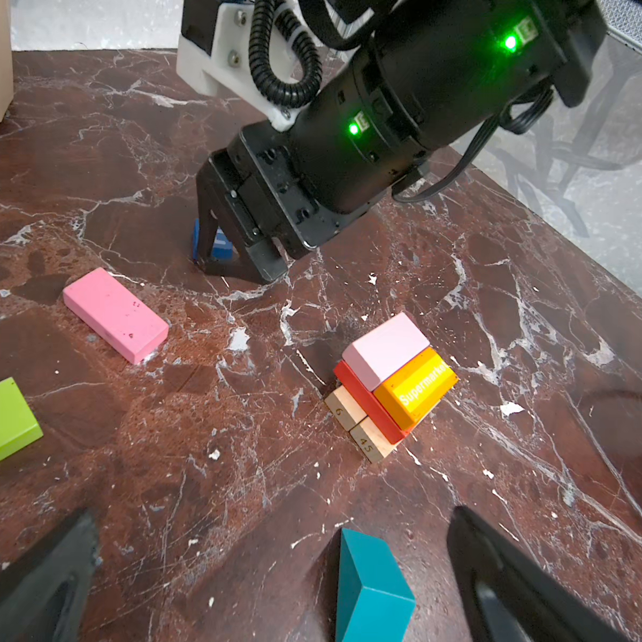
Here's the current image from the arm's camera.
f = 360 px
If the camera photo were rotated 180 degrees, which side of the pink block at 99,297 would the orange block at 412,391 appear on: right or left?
left
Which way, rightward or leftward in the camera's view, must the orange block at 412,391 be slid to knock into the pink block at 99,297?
leftward
